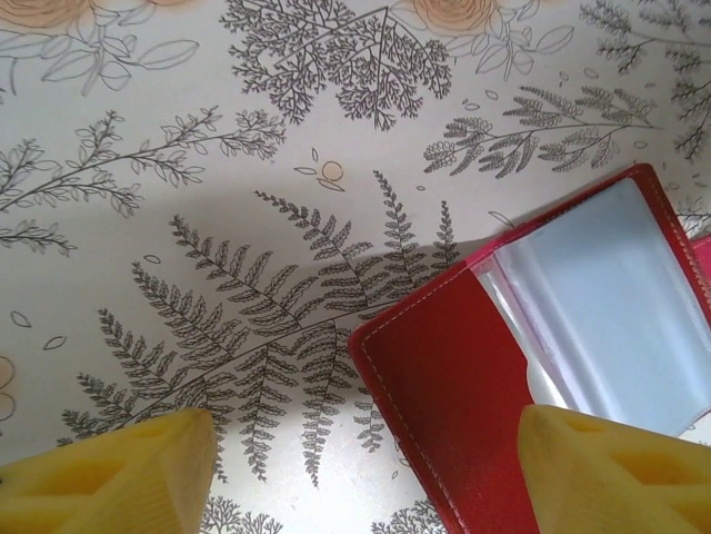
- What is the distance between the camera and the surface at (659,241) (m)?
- 0.181m.
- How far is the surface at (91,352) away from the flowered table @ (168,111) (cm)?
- 8.3cm.
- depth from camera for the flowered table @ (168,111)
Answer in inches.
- 5.7in.
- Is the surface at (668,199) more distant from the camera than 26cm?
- No.
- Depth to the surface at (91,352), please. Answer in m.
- 0.137m.
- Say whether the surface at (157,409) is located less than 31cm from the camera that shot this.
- Yes.
